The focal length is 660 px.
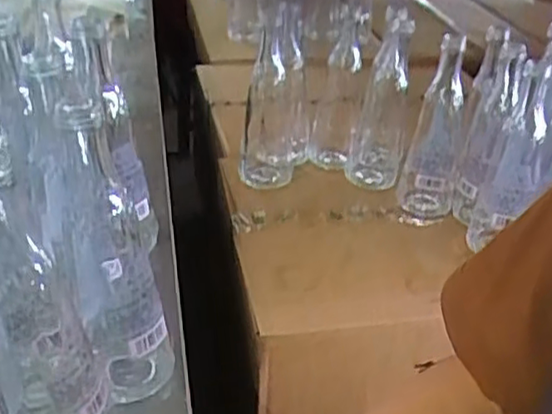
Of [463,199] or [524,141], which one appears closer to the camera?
[524,141]

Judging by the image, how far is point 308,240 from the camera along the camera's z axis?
0.775m

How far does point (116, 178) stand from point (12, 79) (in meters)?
0.118

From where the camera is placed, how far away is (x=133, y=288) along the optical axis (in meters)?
0.430

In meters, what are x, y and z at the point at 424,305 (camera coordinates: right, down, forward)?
(0.151, 0.100, 0.672)

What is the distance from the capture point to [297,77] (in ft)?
3.422

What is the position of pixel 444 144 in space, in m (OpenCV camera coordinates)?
(0.219, -0.082, 0.861)

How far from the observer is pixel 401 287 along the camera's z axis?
69.9 cm

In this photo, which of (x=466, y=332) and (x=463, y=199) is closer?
(x=466, y=332)

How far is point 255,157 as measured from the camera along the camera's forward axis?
0.921 m

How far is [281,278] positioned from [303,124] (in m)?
0.392

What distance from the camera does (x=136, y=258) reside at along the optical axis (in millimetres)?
425

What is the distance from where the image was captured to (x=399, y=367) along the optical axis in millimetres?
695

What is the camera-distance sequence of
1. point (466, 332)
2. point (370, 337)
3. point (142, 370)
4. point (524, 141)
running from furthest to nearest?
point (524, 141), point (370, 337), point (142, 370), point (466, 332)

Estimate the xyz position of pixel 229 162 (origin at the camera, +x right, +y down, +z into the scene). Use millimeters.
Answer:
(-71, -67, 1005)

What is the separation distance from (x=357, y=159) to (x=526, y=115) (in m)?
0.293

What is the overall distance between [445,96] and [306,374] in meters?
0.402

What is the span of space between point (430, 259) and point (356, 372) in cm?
16.0

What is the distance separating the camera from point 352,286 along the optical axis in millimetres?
691

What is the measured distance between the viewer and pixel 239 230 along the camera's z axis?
0.820 meters

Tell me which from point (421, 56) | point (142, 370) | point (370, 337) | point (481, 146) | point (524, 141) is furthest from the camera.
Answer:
point (421, 56)

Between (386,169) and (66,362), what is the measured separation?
667 millimetres

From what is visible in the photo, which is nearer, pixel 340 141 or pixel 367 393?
pixel 367 393
